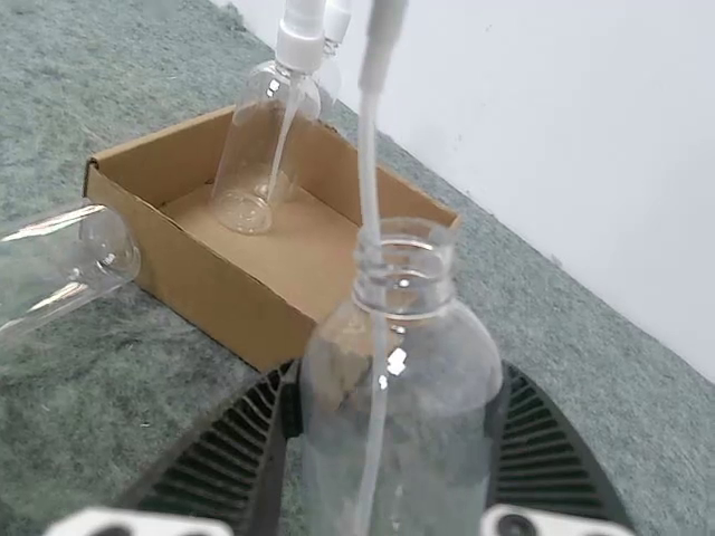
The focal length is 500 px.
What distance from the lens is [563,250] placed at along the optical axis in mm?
451

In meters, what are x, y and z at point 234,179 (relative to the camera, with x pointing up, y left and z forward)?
(0.054, 0.081, 0.302)

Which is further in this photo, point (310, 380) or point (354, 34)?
point (354, 34)

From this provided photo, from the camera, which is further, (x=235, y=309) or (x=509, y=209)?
(x=509, y=209)

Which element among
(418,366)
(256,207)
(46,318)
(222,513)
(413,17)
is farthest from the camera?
(413,17)

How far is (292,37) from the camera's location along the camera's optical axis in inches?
9.29

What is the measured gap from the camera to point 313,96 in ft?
0.895

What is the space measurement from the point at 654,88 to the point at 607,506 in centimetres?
37.8

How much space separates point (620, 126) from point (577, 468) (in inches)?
14.61

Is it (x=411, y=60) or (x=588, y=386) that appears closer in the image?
(x=588, y=386)

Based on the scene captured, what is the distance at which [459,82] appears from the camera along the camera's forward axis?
44.1cm

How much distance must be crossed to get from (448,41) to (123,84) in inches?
10.31

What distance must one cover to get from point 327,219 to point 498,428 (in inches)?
10.46

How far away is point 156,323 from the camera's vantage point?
9.43 inches

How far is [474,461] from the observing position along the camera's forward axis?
0.367ft

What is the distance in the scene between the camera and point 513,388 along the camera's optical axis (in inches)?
4.53

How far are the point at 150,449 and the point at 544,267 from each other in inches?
13.81

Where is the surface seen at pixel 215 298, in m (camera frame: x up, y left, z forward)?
(-0.014, 0.070, 0.229)

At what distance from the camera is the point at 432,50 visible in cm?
44.3

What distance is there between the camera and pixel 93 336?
222 mm

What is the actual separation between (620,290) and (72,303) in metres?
0.409

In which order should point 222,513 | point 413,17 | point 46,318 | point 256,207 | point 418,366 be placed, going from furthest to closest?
point 413,17
point 256,207
point 46,318
point 418,366
point 222,513

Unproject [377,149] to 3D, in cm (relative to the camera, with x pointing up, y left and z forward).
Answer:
(11.1, -0.8, 46.5)
